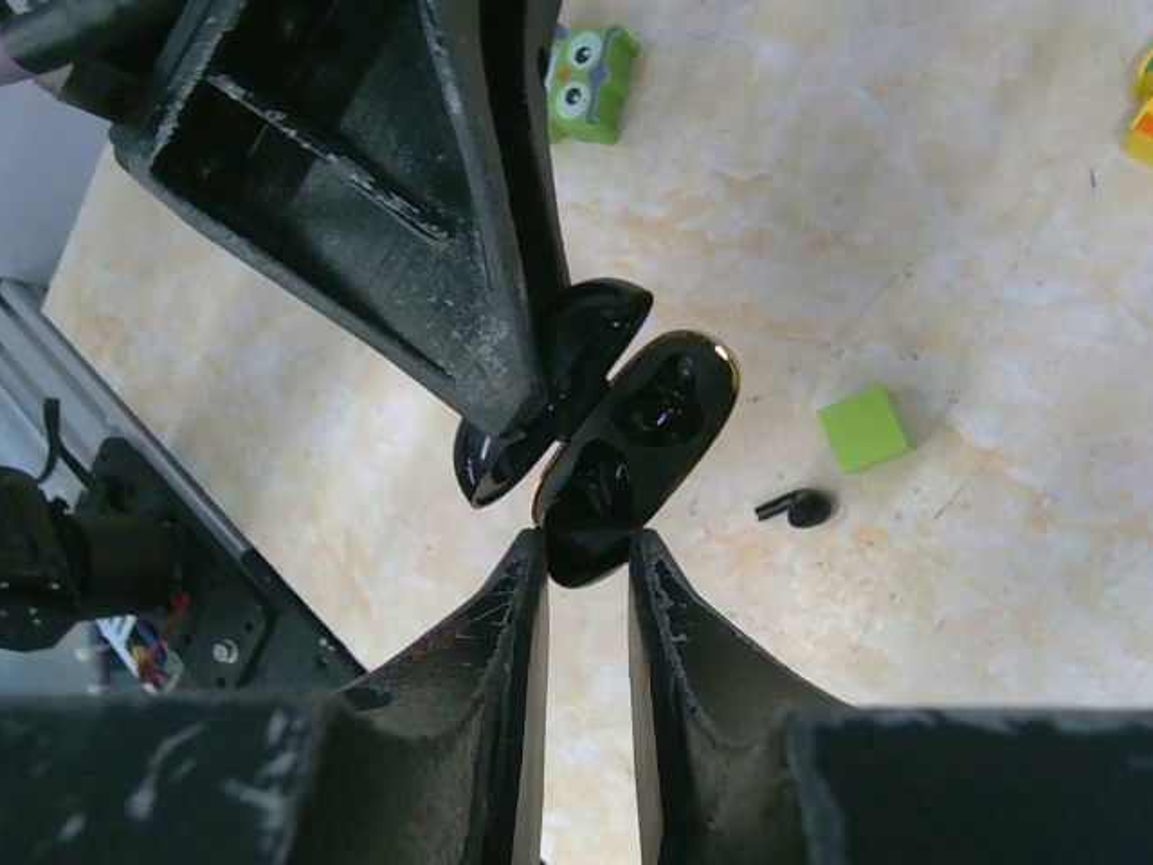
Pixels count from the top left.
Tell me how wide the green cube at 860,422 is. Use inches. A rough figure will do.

1

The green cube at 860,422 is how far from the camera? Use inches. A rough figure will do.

11

